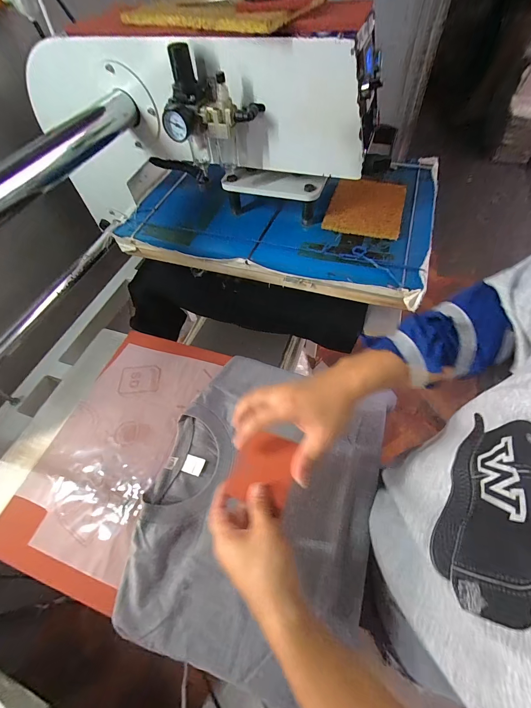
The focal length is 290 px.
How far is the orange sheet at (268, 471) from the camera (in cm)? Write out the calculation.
Edge pixels: (268, 432), (243, 502)
Real size ≈ 9.3 cm
Size in pixels = √((268 − 243)² + (502 − 432)²) = 74 px
Distance = focal length × real size / size in pixels = 290 × 9.3 / 74 = 36.4 cm
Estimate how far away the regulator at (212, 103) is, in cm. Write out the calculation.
Edge pixels: (167, 47), (255, 119)
Real size ≈ 16.8 cm
Size in pixels = √((255 − 167)² + (119 − 47)²) = 114 px
Distance = focal length × real size / size in pixels = 290 × 16.8 / 114 = 42.7 cm
